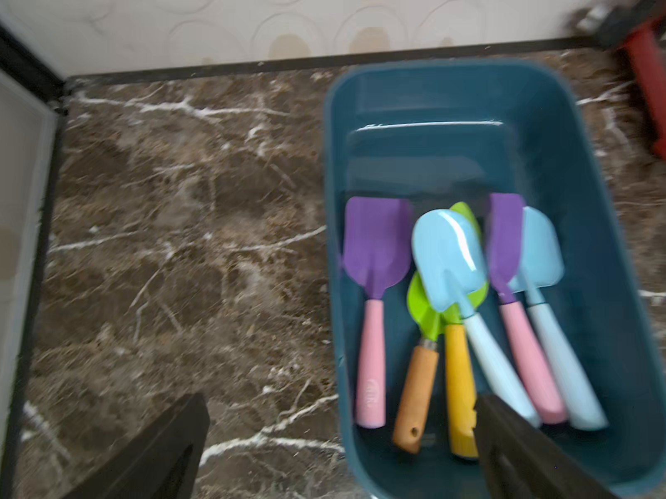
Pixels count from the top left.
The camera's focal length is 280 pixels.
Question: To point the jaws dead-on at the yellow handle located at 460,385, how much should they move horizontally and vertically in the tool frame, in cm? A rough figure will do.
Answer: Right by 11 centimetres, down by 12 centimetres.

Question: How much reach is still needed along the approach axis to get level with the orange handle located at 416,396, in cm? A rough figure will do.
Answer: Roughly 11 centimetres.

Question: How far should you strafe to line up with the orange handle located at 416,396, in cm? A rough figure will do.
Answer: Right by 7 centimetres.

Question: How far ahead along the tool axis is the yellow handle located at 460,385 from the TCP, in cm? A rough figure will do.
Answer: Roughly 11 centimetres.

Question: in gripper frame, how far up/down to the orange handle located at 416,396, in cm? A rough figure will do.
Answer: Down by 14 centimetres.

